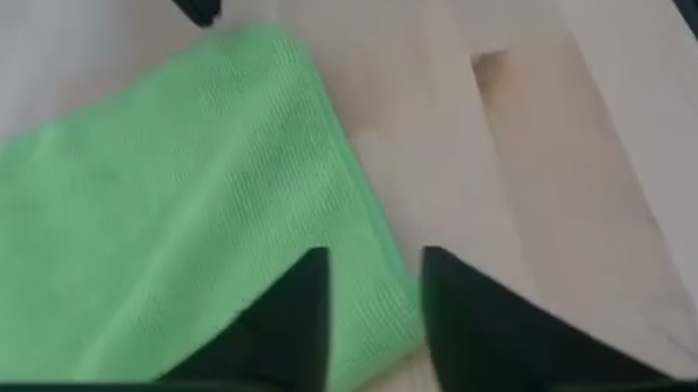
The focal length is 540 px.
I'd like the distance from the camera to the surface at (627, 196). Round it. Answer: 20 centimeters
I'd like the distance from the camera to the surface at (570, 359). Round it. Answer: 6 centimeters
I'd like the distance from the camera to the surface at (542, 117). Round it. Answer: 23 centimeters
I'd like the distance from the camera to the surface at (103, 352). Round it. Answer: 21 centimeters
